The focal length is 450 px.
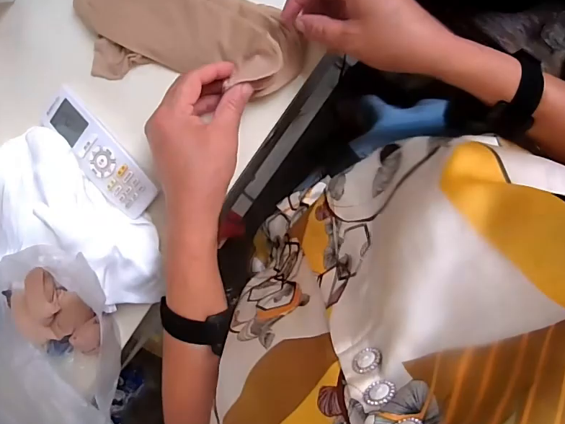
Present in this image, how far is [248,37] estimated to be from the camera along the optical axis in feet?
1.21

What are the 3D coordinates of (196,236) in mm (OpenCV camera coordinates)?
(-68, 20, 348)

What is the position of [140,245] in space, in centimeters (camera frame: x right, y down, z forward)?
(-13.9, 3.4, 42.1)

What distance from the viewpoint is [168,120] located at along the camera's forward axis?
1.090 ft

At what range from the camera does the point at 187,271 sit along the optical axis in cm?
35.2

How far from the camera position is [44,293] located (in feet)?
1.42

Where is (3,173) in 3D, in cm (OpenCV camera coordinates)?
(-31.4, -4.1, 43.0)

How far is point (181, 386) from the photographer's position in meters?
0.36

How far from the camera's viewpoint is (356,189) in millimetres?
321

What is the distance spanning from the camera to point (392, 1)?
295 millimetres

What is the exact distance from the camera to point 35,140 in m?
0.42

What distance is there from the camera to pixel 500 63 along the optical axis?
0.951 feet
